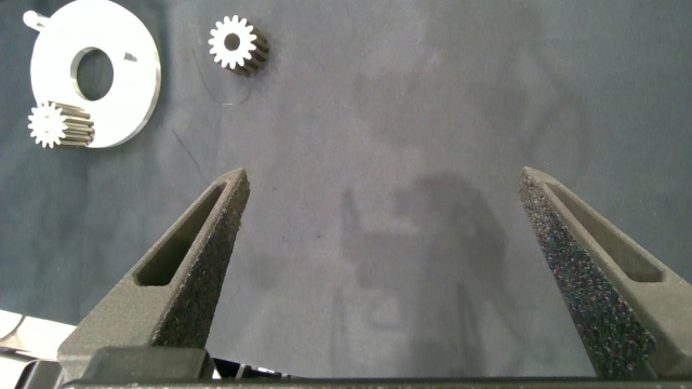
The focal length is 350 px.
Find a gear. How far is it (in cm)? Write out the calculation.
Pixel: (239, 43)
Edges: (222, 66), (254, 27)
Size in pixels = sqrt((254 - 222)^2 + (66 - 27)^2) = 50 px
Physical size: about 4.1 cm
Distance = focal length * physical size / size in pixels = 350 * 4.1 / 50 = 28.7 cm
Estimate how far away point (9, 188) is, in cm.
36.6
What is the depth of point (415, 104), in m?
0.280
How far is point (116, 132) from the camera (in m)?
0.324
